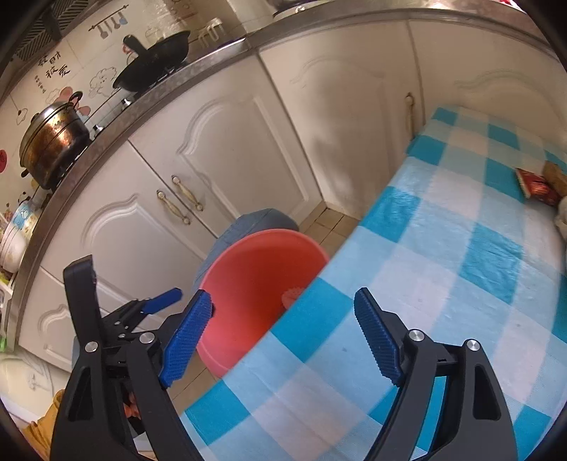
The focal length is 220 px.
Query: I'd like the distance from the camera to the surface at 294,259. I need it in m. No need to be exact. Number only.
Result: 0.36
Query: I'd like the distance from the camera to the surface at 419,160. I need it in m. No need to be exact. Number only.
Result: 0.20
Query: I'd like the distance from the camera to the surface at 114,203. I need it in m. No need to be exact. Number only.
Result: 0.40
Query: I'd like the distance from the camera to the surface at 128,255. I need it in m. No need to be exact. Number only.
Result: 0.47
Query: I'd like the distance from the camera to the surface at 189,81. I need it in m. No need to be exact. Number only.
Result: 0.39
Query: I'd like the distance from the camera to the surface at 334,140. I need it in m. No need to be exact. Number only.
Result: 0.57
